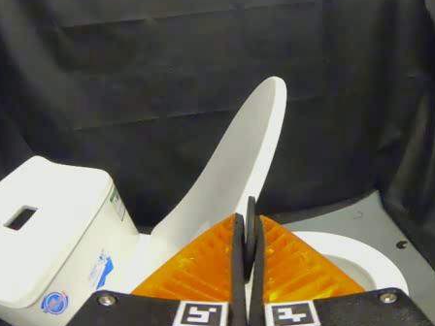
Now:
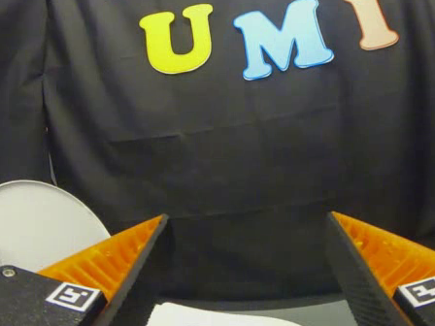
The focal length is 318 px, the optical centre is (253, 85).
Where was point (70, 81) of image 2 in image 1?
out of view
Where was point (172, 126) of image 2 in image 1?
[138, 11]
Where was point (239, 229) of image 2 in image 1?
[204, 128]
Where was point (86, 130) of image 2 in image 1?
[35, 16]
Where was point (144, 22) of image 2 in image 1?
out of view
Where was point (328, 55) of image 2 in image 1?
out of view
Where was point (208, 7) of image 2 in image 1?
out of view
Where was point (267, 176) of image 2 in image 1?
[239, 70]
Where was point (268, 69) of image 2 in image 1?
out of view
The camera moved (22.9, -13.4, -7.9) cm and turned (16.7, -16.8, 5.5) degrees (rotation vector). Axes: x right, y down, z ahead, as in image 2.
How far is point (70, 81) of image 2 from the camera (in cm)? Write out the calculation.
In image 1: out of view, so can't triangulate
Depth ~ 123.6 cm
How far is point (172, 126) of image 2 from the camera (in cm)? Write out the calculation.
In image 1: (138, 11)
Lens distortion: too large to triangulate
Depth ~ 119.4 cm
